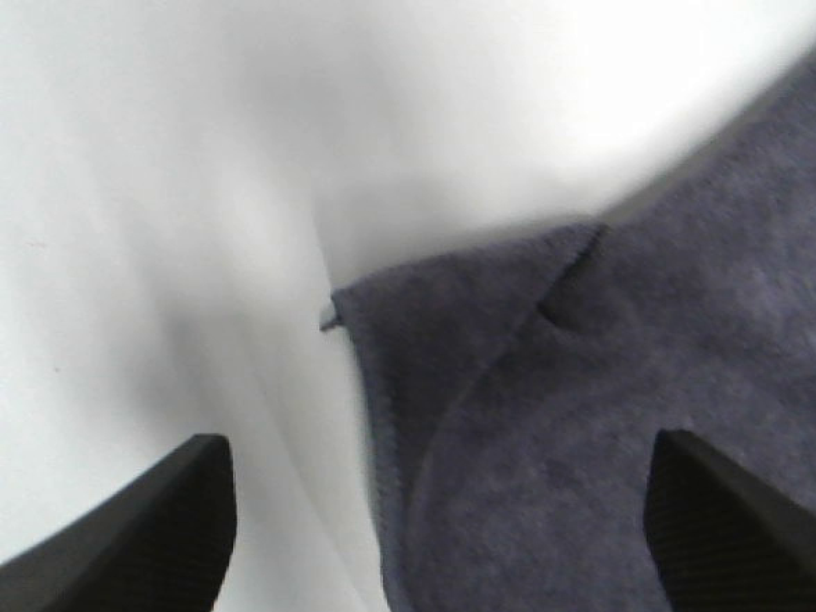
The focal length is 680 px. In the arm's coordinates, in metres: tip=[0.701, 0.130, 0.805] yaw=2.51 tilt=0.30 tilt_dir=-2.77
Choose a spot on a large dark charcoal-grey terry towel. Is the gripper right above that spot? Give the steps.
Large dark charcoal-grey terry towel: at (529, 367)
Going straight down, the gripper lands at: (390, 382)
Error right in the image ≈ 0.042 m
Error up in the image ≈ 0.003 m
Image right, in the arm's axes = (cos(yaw), sin(yaw)) = (cos(2.51), sin(2.51)) = (-0.807, 0.590)
Image up, in the arm's axes = (-sin(yaw), cos(yaw)) = (-0.590, -0.807)
Move = error right * image right + error up * image up = 0.042 * (-0.807, 0.590) + 0.003 * (-0.590, -0.807) = (-0.036, 0.022) m
New position = tip + move = (0.701, 0.130) + (-0.036, 0.022) = (0.665, 0.152) m
Length of the move = sqrt((-0.036)^2 + 0.022^2) = 0.042 m
Lined up (within 0.02 m)? 0.042 >= 0.02, so no
